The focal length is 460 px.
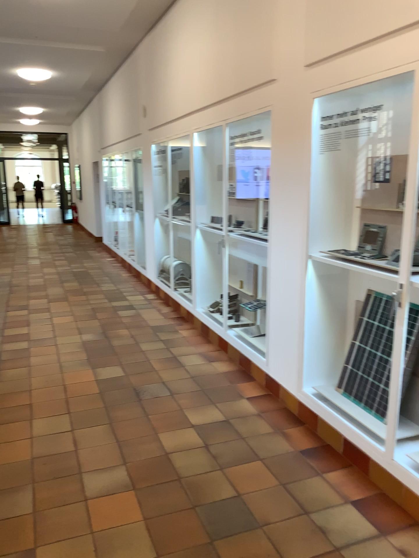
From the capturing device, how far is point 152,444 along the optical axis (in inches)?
114

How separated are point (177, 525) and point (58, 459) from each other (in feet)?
2.94

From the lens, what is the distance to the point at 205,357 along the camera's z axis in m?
4.30

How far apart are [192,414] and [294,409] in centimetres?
72

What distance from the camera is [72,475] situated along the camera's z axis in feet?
8.48

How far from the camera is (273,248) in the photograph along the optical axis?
3371 mm

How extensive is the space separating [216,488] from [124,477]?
513 millimetres

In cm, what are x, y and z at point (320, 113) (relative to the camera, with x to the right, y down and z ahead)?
(73, -104, 301)

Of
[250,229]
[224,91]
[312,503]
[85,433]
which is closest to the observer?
[312,503]

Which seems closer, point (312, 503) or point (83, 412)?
point (312, 503)

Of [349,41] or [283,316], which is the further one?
[283,316]

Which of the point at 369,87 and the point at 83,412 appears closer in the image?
the point at 369,87

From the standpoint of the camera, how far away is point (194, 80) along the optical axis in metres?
4.50

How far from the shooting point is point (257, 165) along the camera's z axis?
4496 mm

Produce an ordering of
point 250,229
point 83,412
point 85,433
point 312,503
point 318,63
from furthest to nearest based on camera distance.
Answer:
point 250,229 → point 83,412 → point 85,433 → point 318,63 → point 312,503

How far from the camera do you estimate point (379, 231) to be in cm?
281

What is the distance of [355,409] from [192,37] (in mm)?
3725

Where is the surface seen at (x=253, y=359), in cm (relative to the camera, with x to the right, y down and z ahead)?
(38, 74, 394)

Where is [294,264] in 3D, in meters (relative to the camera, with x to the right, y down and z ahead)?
(0.59, -0.06, 3.19)

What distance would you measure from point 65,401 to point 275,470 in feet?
5.46

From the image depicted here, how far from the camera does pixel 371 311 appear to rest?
9.66 ft

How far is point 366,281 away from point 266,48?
1757 millimetres

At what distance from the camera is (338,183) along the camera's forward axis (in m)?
3.15
